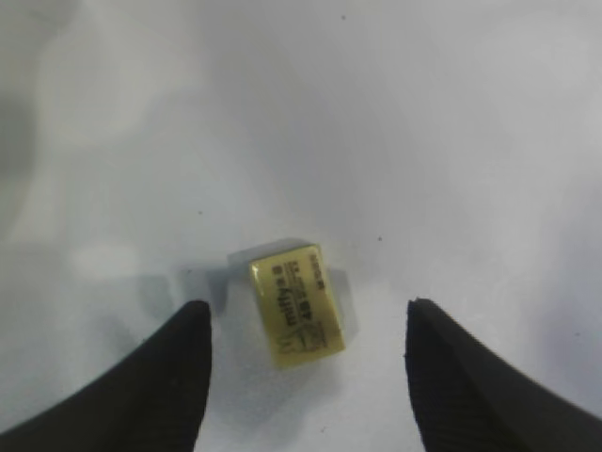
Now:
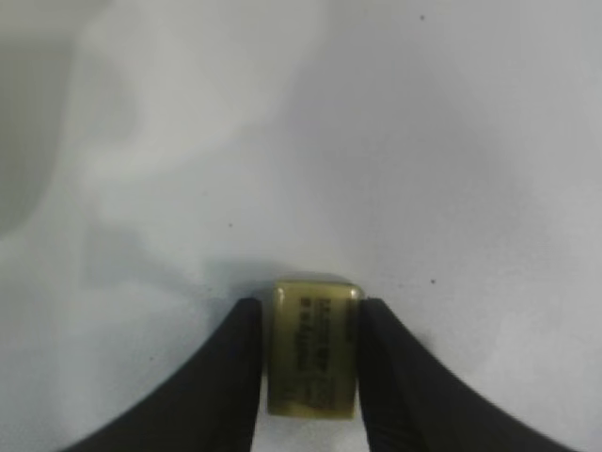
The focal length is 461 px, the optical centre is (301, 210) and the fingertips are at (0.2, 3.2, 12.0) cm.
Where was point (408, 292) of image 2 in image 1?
[360, 249]
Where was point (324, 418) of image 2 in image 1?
[323, 357]
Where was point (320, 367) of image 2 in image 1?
[306, 317]
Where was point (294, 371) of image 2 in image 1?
[286, 327]
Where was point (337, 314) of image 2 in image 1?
[305, 271]
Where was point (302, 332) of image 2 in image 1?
[282, 295]
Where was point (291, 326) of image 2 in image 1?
[271, 293]
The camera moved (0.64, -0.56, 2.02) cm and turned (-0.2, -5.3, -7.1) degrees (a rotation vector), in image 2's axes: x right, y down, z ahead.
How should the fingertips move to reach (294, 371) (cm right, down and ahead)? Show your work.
Same point in image 1: (286, 327)
Lens distortion: small
Without the rotation = (286, 327) rotated by (0.2, 5.3, 7.1) degrees = (314, 325)
Shift in y = 325 - 371 = -46 px
Pixels from centre = 325 - 210 = 115 px
Depth = (focal length * move down - pixels from centre * move ahead) / shift = (461 * (-0.56) - 115 * 2.02) / (-46) = (-258.16 - 232.3) / (-46) = -490.46 / (-46) = 10.7 cm
Right of the camera = (x - centre x) * depth / focal length = (294 - 301) * 10.7 / 461 = -0.2 cm
Down from the camera = (y - centre y) * depth / focal length = (371 - 210) * 10.7 / 461 = 3.7 cm
From the fingertips = (right, down, depth) - fingertips = (-0.2, 3.7, 10.7) - (0.2, 3.2, 12.0) = (-0.4, 0.5, -1.3) cm
Is that point where the fingertips would close? yes
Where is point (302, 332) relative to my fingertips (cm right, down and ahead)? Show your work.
Same point in image 1: (282, 295)
Lens distortion: small
Without the rotation = (282, 295) rotated by (0.2, 5.3, 7.1) degrees = (314, 293)
Shift in y = 293 - 332 = -39 px
Pixels from centre = 293 - 210 = 83 px
Depth = (focal length * move down - pixels from centre * move ahead) / shift = (461 * (-0.56) - 83 * 2.02) / (-39) = (-258.16 - 167.66) / (-39) = -425.82 / (-39) = 10.9 cm
Right of the camera = (x - centre x) * depth / focal length = (302 - 301) * 10.9 / 461 = 0.0 cm
Down from the camera = (y - centre y) * depth / focal length = (332 - 210) * 10.9 / 461 = 2.9 cm
From the fingertips = (right, down, depth) - fingertips = (0.0, 2.9, 10.9) - (0.2, 3.2, 12.0) = (-0.2, -0.3, -1.1) cm
Is that point where the fingertips would close? yes
